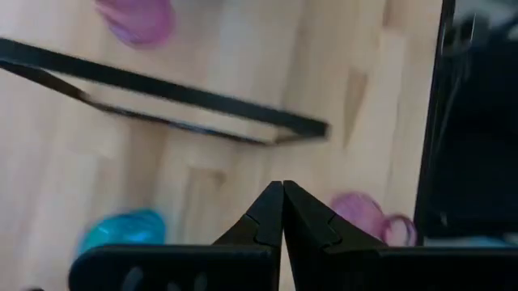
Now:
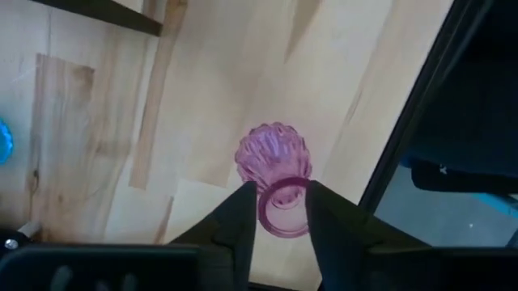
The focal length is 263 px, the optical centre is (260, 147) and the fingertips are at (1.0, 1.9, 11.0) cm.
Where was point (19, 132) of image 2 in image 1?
[170, 227]
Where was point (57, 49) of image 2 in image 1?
[201, 162]
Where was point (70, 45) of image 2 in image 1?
[208, 157]
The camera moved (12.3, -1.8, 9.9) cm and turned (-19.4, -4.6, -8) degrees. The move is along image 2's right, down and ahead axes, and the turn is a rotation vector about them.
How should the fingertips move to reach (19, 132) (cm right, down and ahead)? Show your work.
In image 1: (170, 227)
Lens distortion: small
With the camera's turn undone = (170, 227) rotated by (19.4, 4.6, 8) degrees = (192, 124)
Disparity in x = 192 - 19 = 173 px
Pixels from centre = 192 - 260 = -68 px
Depth = (focal length * move right - pixels from centre * move ahead) / disparity = (263 * 12.3 - (-68) * 9.9) / 173 = (3234.9 - (-673.2)) / 173 = 3908.1 / 173 = 22.6 cm
Right of the camera ~ -21.1 cm
Down from the camera ~ -1.3 cm
From the fingertips = (right, down, depth) - fingertips = (-21.1, -1.3, 22.6) - (1.0, 1.9, 11.0) = (-22.1, -3.2, 11.6) cm
Would the fingertips close on that exact spot? no
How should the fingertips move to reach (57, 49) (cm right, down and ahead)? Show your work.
In image 1: (201, 162)
Lens distortion: small
With the camera's turn undone = (201, 162) rotated by (19.4, 4.6, 8) degrees = (226, 64)
Disparity in x = 226 - 57 = 169 px
Pixels from centre = 226 - 260 = -34 px
Depth = (focal length * move right - pixels from centre * move ahead) / disparity = (263 * 12.3 - (-34) * 9.9) / 169 = (3234.9 - (-336.6)) / 169 = 3571.5 / 169 = 21.1 cm
Right of the camera ~ -16.6 cm
Down from the camera ~ -8.0 cm
From the fingertips = (right, down, depth) - fingertips = (-16.6, -8.0, 21.1) - (1.0, 1.9, 11.0) = (-17.6, -9.9, 10.1) cm
Would the fingertips close on that exact spot? no
